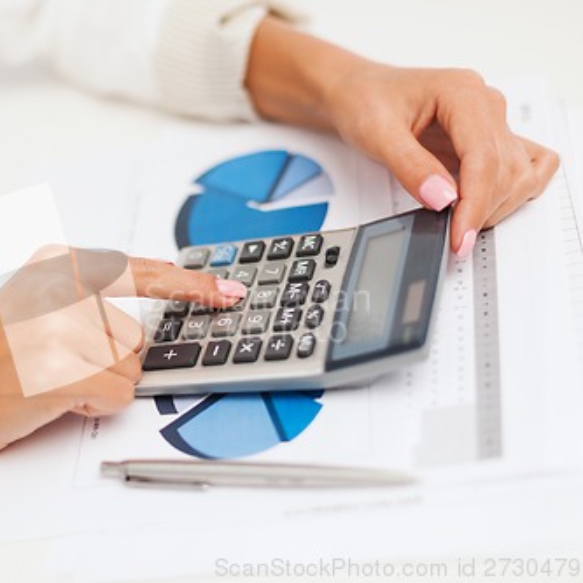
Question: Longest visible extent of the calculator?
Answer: 14.6cm

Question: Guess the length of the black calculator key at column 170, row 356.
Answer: 2.7cm

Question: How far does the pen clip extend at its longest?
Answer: 3.6cm

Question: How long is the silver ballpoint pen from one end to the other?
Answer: 13.6cm

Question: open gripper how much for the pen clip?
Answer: 0.5cm

